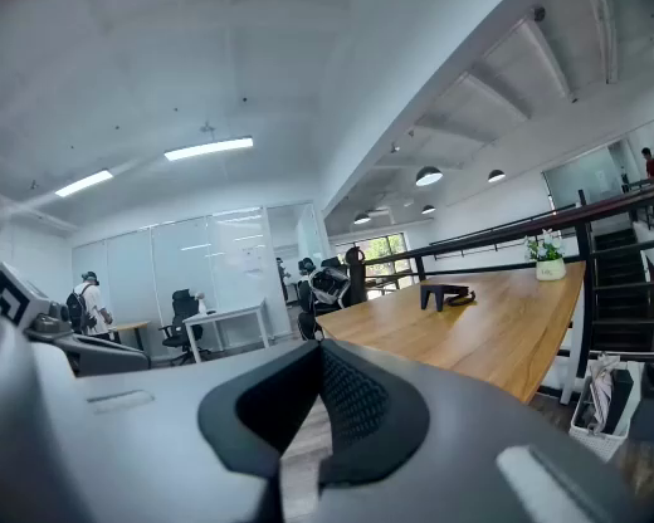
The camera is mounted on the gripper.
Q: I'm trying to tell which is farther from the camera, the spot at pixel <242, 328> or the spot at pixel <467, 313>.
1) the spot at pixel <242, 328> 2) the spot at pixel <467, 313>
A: 1
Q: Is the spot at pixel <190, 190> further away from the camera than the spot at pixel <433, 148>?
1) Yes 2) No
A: 2
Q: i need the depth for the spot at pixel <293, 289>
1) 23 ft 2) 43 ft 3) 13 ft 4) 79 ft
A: 3
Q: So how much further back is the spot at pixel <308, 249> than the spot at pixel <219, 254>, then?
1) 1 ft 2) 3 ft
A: 2
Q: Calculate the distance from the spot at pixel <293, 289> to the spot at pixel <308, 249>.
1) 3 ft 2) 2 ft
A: 1
